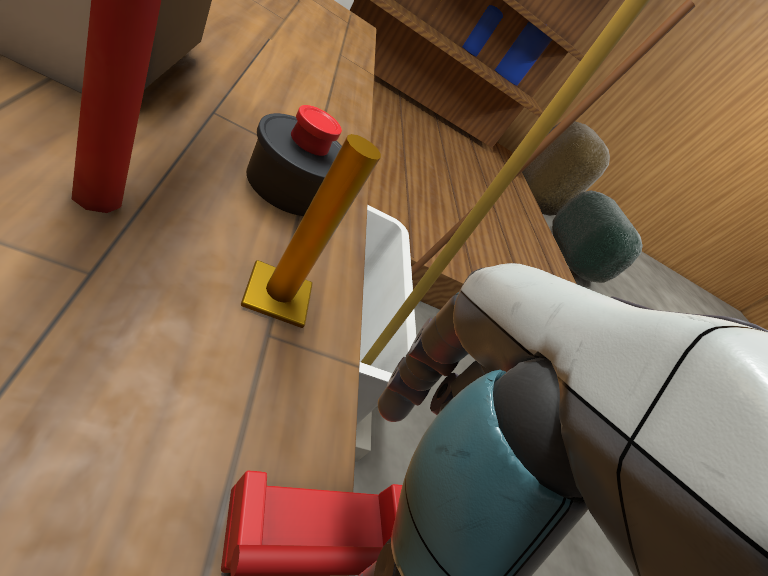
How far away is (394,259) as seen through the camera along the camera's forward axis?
135.4cm

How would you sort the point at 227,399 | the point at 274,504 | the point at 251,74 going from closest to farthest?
the point at 274,504, the point at 227,399, the point at 251,74

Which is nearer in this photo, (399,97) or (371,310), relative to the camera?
(371,310)

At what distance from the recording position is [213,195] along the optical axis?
42.0 cm

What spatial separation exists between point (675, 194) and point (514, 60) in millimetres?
2436

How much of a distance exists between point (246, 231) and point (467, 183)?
236.6 cm

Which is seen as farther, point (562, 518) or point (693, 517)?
point (562, 518)

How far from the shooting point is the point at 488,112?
3108mm

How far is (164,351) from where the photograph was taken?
0.29 meters

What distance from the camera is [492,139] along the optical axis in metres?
3.25

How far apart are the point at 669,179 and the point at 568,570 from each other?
3.92m

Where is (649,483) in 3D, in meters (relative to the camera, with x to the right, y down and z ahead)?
(0.040, 0.029, 0.064)

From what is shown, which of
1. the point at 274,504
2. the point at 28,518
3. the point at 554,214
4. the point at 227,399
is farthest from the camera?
the point at 554,214

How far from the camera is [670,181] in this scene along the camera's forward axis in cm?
404.6

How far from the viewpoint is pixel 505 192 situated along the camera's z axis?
2.88m

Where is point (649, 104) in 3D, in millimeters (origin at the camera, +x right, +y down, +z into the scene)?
(2215, -1531, 3559)

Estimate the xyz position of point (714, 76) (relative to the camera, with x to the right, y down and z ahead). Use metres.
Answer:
(2.642, -1.691, 3.410)

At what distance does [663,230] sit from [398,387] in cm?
514.9

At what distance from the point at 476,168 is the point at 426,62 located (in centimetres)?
78.9

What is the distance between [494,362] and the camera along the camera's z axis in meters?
0.12

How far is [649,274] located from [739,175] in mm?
1199

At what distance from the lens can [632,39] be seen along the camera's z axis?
3.23m

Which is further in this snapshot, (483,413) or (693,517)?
(483,413)
